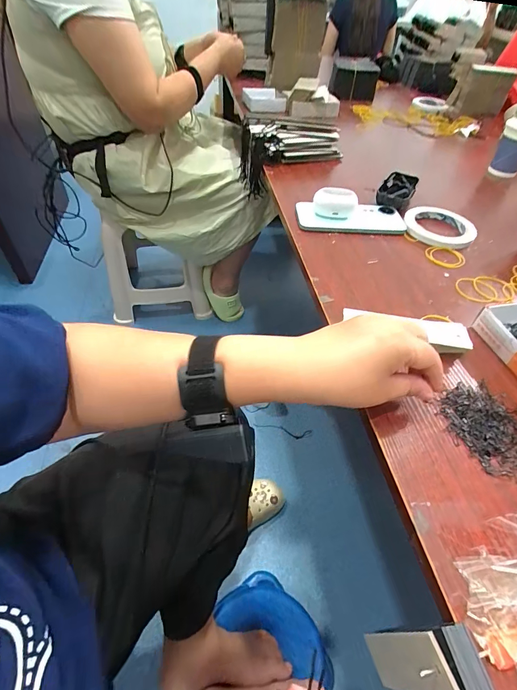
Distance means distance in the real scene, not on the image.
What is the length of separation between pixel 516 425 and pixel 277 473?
791 millimetres

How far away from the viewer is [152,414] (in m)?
0.282

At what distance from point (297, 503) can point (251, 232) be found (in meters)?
0.779

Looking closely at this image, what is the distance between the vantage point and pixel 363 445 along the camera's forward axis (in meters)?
0.972

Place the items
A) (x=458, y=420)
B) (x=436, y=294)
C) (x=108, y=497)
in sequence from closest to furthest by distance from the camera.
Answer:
(x=458, y=420)
(x=108, y=497)
(x=436, y=294)

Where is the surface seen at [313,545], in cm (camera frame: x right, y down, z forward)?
(13.5, 49.5, 84.8)

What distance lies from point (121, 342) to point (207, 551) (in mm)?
284

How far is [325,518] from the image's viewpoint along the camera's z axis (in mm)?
873

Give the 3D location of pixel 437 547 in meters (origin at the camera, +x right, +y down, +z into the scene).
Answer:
(0.120, 0.136, 0.231)

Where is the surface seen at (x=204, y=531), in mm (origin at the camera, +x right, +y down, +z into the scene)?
(-63, 215, 396)

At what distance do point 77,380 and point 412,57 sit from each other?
5.291 ft

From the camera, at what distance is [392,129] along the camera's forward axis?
0.905 meters

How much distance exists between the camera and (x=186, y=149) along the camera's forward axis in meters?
0.946

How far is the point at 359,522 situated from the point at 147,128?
1.141 metres

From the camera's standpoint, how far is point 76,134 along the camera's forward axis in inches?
34.21

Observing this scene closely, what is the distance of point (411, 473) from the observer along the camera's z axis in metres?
0.266

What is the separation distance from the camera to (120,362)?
0.883ft

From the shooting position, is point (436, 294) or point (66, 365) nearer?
point (66, 365)

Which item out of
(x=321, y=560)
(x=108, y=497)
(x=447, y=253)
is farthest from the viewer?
(x=321, y=560)

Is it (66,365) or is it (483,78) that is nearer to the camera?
(66,365)

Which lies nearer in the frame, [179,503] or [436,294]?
[179,503]

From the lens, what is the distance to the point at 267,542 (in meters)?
0.870

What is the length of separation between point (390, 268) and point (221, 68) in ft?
2.606
